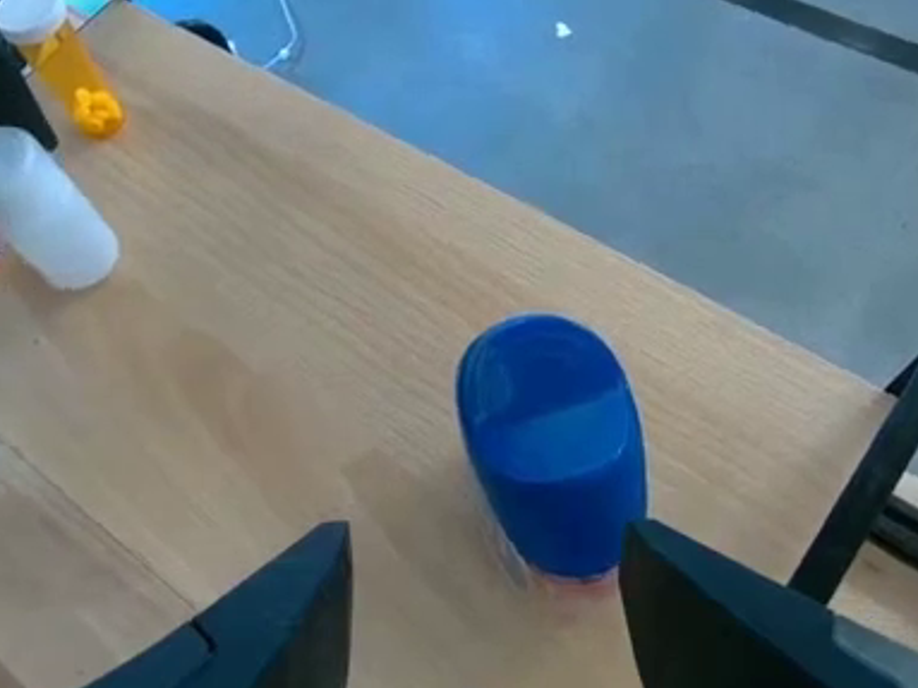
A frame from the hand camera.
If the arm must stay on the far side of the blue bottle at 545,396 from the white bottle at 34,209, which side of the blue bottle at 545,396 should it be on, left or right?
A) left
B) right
B
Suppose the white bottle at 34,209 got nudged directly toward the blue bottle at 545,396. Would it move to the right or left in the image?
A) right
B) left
A
